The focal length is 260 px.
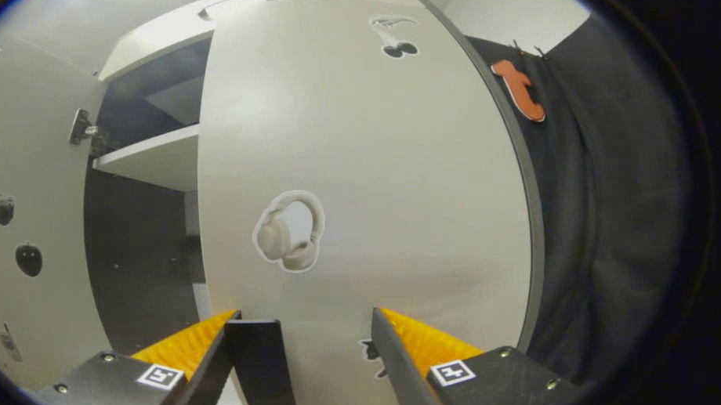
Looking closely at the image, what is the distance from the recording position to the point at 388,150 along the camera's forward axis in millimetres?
165

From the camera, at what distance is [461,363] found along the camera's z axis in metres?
0.073

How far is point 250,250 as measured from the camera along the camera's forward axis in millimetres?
141

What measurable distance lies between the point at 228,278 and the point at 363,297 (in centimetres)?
8.6

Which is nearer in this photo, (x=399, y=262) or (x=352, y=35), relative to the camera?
(x=399, y=262)

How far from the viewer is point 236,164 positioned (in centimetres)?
14.9

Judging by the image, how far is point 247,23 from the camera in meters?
0.175

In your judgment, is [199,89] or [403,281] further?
[199,89]

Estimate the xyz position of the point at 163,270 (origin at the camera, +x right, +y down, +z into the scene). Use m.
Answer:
(-0.342, 0.140, 0.328)

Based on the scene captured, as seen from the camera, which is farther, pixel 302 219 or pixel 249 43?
pixel 249 43

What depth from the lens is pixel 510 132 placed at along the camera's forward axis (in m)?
0.188

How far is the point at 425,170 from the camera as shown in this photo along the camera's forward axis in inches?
6.54

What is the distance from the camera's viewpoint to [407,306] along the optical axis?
0.148 m

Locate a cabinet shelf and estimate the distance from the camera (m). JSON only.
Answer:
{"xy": [156, 154], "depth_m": 0.229}

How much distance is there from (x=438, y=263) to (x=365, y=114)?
123 mm

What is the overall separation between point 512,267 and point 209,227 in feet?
0.722

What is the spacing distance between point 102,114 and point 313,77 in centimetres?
33.4

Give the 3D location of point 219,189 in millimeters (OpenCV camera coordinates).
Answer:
(-91, -10, 145)
